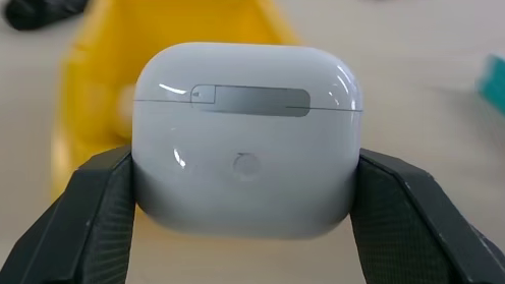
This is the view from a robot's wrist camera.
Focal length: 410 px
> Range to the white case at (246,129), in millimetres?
87 millimetres
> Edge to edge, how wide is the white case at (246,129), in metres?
0.05 metres
